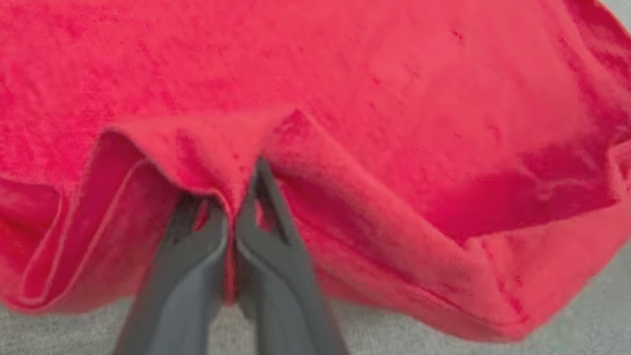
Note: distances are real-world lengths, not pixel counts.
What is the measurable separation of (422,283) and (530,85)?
0.220m

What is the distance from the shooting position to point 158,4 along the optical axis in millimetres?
186

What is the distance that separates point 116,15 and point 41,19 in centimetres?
2.7

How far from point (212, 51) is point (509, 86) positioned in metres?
0.185

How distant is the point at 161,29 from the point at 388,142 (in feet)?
0.361

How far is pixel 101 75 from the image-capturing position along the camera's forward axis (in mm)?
163

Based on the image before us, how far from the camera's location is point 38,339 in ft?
0.440

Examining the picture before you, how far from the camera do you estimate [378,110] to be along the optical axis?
0.767ft

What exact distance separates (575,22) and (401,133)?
22.1 centimetres

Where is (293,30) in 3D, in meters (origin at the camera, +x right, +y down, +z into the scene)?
(-0.010, -0.065, 0.221)

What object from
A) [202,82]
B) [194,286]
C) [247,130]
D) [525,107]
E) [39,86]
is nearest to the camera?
[194,286]

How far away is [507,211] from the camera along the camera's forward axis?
269mm

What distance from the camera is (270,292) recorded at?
0.241ft

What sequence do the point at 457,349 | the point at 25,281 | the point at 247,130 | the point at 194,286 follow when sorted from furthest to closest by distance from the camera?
the point at 457,349
the point at 25,281
the point at 247,130
the point at 194,286

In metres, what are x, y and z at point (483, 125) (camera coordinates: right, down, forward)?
(0.085, -0.028, 0.282)

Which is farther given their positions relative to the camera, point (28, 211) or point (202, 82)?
point (202, 82)

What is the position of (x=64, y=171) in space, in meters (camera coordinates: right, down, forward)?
(-0.077, -0.002, 0.146)

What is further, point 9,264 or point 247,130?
point 9,264

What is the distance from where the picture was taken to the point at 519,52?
0.323 meters

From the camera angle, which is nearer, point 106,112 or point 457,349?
point 106,112

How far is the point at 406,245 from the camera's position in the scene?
0.414ft

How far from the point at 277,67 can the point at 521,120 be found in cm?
15.9

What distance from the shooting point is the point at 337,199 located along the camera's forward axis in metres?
0.114
